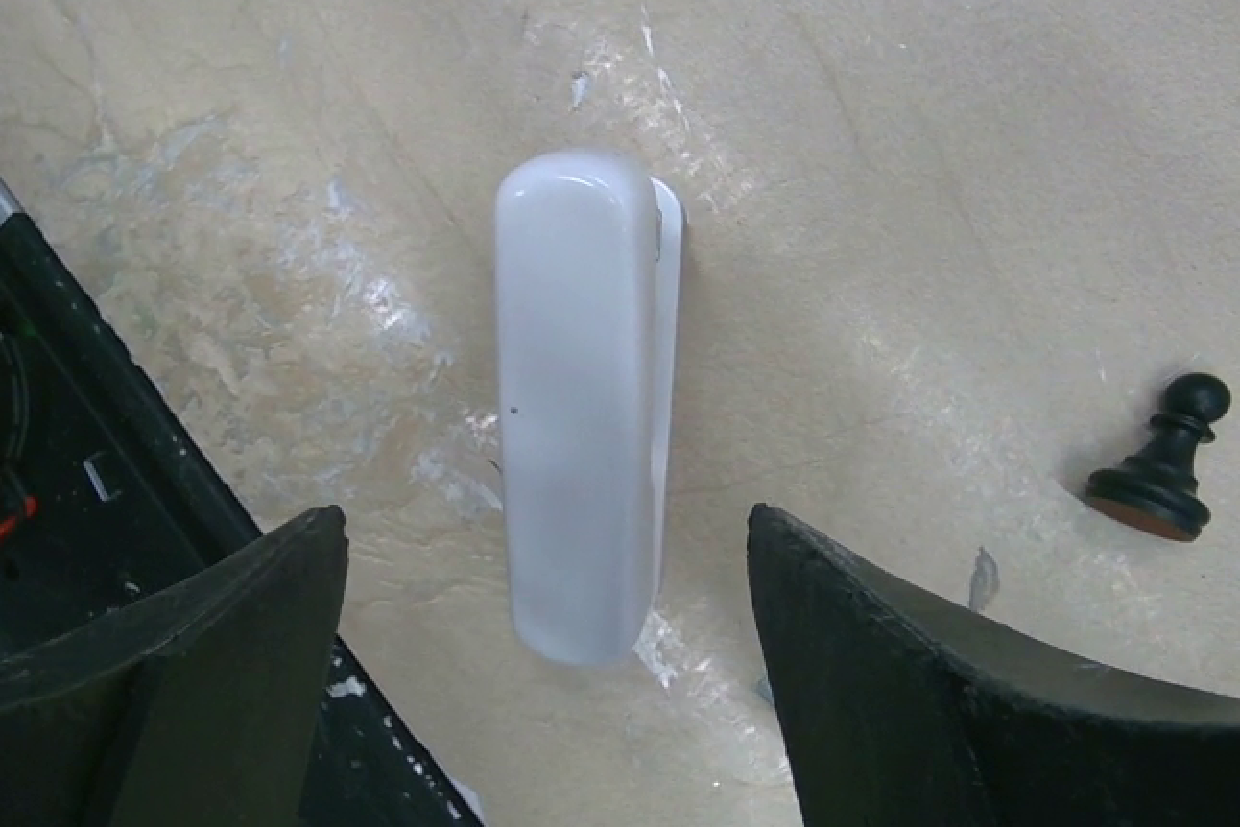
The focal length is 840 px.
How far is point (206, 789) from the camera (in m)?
0.089
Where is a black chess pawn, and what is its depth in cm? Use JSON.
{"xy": [1141, 490], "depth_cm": 16.0}
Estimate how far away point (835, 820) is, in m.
0.104
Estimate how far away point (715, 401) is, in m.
0.197
